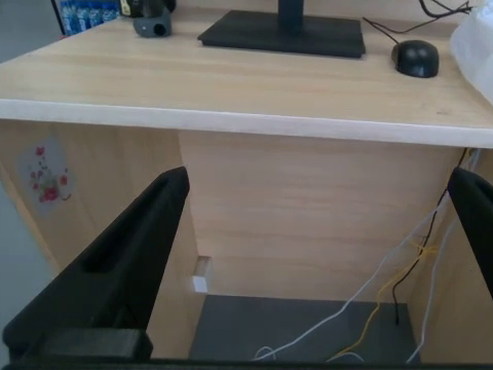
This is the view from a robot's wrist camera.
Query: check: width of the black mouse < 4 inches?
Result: Yes.
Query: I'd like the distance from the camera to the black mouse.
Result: About 15.9 inches.
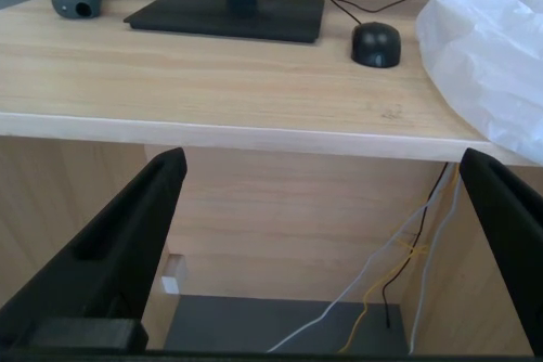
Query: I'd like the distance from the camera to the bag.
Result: About 8.4 inches.
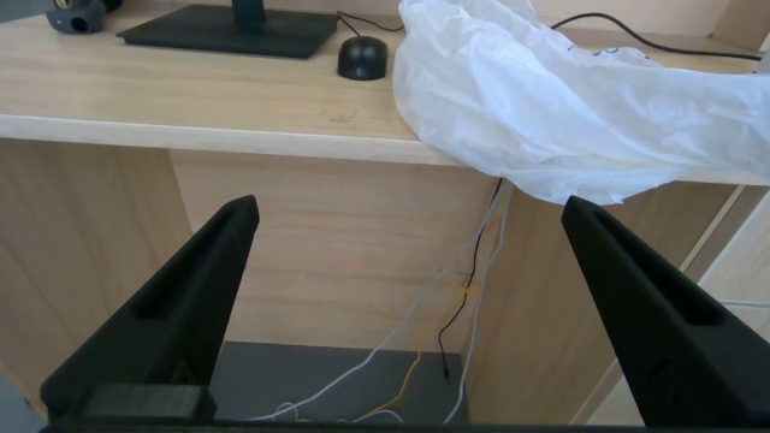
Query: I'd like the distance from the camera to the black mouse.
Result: About 15.5 inches.
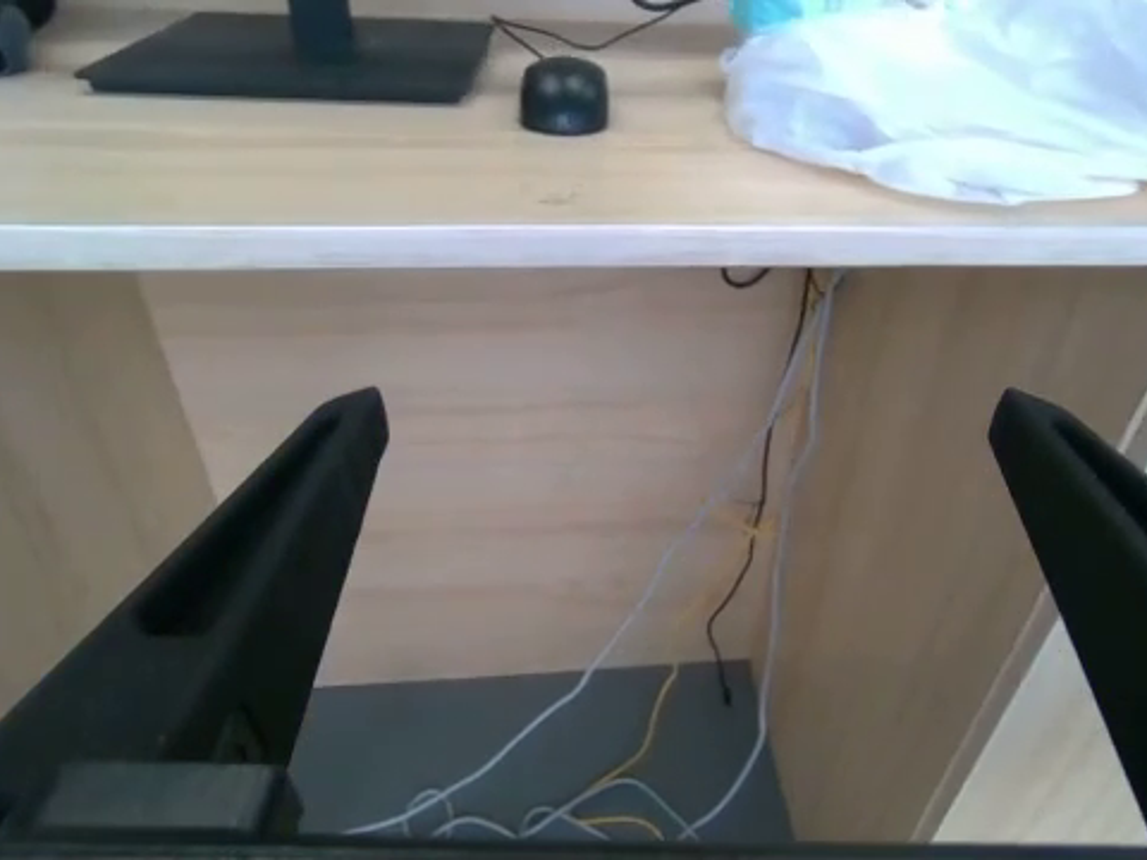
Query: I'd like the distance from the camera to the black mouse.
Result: About 17.0 inches.
